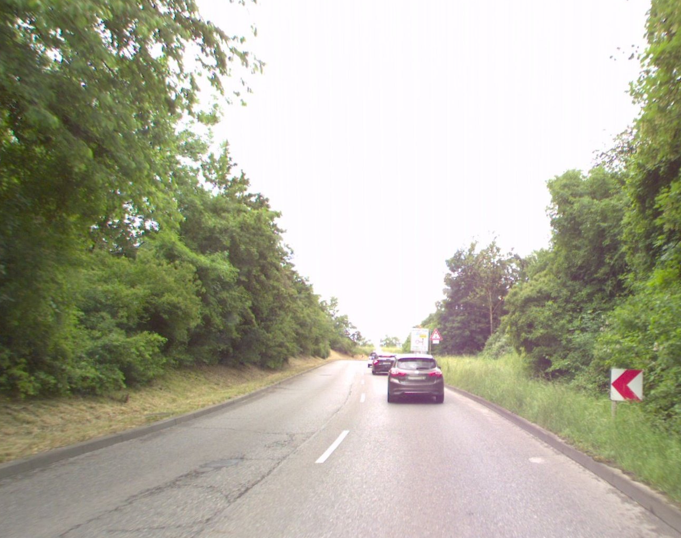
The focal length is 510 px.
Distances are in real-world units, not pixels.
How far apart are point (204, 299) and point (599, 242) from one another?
13913 millimetres

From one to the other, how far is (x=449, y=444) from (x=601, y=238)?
37.7 feet

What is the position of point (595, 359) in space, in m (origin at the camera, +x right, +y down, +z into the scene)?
(6.85, 2.32, 12.46)

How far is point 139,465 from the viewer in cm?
747

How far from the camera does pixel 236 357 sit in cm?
2536

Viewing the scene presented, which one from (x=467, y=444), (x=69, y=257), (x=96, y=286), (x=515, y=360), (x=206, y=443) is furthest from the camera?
(x=515, y=360)

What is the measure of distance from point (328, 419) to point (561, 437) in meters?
5.83

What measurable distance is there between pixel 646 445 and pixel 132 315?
1335cm

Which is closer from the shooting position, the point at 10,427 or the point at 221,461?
the point at 221,461

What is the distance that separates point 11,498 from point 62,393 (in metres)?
6.04

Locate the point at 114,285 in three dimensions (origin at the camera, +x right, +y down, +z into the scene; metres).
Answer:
(-5.90, 0.59, 15.73)

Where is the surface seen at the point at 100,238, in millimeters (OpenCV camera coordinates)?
(-4322, -461, 11089)

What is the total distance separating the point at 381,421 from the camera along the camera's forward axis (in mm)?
11114

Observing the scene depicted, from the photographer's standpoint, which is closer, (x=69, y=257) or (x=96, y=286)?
(x=69, y=257)

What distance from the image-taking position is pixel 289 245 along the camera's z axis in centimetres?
2453

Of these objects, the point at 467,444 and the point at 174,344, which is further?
the point at 174,344

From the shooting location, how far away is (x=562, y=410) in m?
8.62

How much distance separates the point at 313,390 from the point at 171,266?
6768 mm

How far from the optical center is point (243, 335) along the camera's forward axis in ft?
84.5

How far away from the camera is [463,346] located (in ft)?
184

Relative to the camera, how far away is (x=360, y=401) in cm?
1589

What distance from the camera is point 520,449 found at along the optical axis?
24.2 feet

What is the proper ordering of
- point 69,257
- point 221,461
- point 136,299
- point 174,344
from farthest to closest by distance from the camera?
point 174,344 → point 136,299 → point 69,257 → point 221,461
